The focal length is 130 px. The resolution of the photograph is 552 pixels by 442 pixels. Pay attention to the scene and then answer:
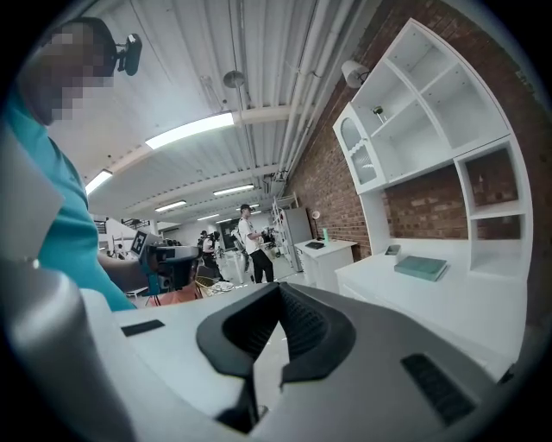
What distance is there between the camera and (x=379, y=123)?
666mm

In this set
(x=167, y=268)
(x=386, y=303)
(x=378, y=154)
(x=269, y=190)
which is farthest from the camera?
(x=269, y=190)

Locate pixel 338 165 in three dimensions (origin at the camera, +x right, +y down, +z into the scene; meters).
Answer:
(0.778, -0.729, 1.533)

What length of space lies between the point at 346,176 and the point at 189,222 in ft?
17.831

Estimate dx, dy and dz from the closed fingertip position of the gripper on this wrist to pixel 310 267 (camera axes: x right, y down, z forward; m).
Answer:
(0.597, 0.784, 2.168)

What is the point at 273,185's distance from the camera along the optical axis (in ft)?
14.287

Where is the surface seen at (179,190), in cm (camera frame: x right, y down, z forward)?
(-295.4, -92.9, 330.9)

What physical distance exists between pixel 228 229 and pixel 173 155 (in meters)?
3.179

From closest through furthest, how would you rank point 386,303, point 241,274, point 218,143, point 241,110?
point 386,303 → point 241,110 → point 218,143 → point 241,274

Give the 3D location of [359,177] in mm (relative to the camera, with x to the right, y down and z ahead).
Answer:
(615, -336, 877)

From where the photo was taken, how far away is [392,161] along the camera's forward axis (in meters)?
0.651

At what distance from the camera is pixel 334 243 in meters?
1.800

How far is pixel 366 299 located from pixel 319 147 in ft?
6.730

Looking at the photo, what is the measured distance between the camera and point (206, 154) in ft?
7.752

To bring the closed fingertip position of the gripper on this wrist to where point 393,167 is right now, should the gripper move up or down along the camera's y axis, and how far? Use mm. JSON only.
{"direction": "up", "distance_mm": 407}

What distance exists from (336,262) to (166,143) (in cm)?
268.1

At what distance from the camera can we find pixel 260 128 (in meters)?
2.050

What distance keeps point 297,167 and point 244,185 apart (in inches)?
63.76

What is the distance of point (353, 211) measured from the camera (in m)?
1.494

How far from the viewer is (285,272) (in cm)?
324.6

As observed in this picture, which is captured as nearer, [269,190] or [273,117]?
[273,117]

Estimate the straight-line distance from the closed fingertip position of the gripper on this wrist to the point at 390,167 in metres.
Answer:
0.982

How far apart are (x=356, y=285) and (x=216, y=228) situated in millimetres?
4981

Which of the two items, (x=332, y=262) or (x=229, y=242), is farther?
(x=229, y=242)

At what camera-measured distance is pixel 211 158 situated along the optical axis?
254.8 cm

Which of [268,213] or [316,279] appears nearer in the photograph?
[316,279]

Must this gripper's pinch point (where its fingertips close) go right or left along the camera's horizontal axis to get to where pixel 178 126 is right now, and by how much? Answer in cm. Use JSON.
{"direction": "left", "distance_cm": 116.4}
